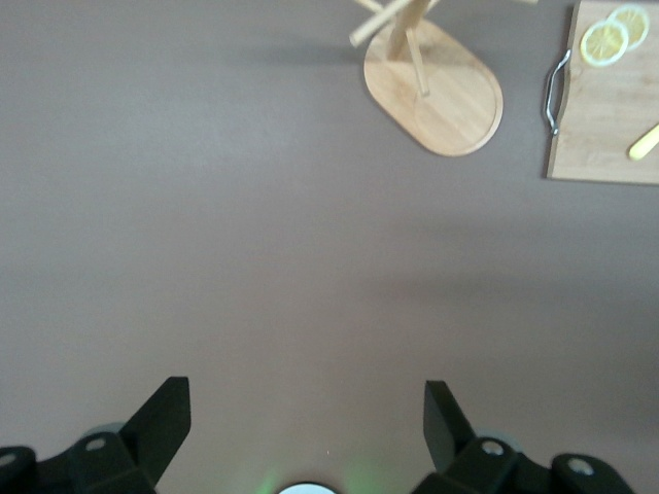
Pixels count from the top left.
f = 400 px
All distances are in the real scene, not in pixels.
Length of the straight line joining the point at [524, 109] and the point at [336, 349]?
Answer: 468 millimeters
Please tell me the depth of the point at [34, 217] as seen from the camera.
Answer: 625 millimeters
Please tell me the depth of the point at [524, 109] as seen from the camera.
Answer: 581 millimeters
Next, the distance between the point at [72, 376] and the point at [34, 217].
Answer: 274 millimeters
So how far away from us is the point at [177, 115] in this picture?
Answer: 592 millimeters
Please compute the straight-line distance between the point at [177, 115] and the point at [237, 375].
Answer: 425 millimeters
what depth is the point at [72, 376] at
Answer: 678 millimeters
